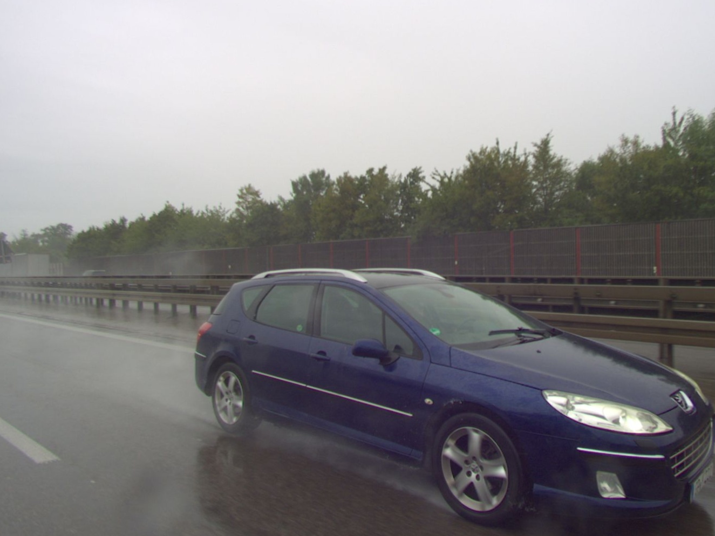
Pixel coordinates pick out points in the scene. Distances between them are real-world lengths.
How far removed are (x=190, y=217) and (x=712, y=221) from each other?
187 ft

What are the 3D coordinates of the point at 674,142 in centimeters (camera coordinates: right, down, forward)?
(1744, -672, 2824)

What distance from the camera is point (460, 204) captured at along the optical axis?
33700 millimetres

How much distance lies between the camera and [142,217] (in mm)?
73129

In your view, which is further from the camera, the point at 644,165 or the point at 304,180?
the point at 304,180

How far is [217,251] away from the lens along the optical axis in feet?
194

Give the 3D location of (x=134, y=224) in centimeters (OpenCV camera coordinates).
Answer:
(-2904, -556, 7342)

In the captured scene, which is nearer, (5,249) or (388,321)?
(388,321)

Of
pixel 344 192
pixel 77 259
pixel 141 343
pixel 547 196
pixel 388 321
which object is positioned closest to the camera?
pixel 388 321

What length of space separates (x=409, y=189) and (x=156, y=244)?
40.6 m

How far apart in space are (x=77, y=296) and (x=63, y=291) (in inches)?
60.1

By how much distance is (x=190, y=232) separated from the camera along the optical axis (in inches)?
2611

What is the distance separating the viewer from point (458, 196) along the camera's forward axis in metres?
33.9

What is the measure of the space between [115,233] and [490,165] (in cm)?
6304

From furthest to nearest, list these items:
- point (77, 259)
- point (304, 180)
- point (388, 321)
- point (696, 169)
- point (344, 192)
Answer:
1. point (77, 259)
2. point (304, 180)
3. point (344, 192)
4. point (696, 169)
5. point (388, 321)

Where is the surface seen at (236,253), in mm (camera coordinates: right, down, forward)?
(-11386, -1363, 52225)

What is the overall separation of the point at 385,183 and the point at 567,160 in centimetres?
1559

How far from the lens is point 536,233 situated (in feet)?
96.2

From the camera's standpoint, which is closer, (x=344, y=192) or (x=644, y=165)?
(x=644, y=165)

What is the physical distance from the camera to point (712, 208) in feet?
76.3

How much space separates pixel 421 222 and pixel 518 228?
6.63 m

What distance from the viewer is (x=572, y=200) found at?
31.8 m

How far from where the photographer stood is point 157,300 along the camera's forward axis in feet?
57.4
